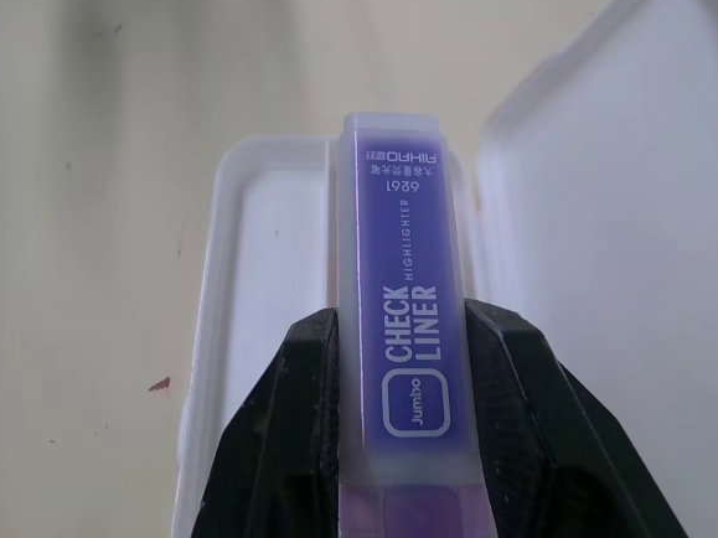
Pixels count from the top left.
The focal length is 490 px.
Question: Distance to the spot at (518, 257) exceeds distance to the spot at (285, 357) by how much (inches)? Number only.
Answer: 3.6

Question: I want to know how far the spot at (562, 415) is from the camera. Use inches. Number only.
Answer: 2.5

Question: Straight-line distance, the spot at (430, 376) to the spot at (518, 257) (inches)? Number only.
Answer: 3.8

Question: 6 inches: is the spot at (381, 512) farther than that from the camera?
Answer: no

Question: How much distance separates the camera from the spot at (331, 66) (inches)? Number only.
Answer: 8.5

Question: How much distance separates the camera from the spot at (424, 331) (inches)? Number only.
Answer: 3.4

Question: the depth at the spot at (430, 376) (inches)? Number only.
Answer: 3.3

